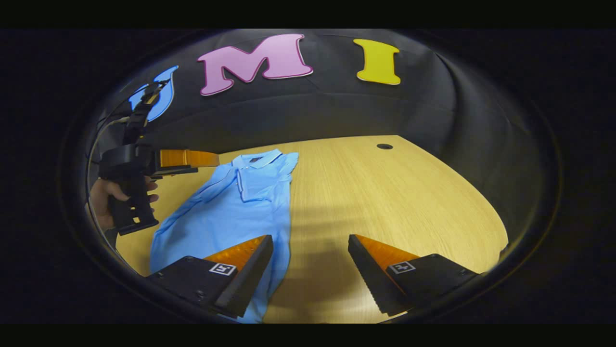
Input: How far are the wooden table at pixel <385, 193> and the point at <207, 99> from each other (metres)?
Output: 0.653 metres
Input: At what distance from the camera does the point at <266, 156> appear (metres)?
Output: 0.452 metres
Input: Tell me the distance from the camera to the wooden table at pixel <385, 193>. I need it in metres.
Output: 0.256 metres
Input: The point at <207, 99> and the point at <196, 207>: which is further from the camera?
Output: the point at <207, 99>
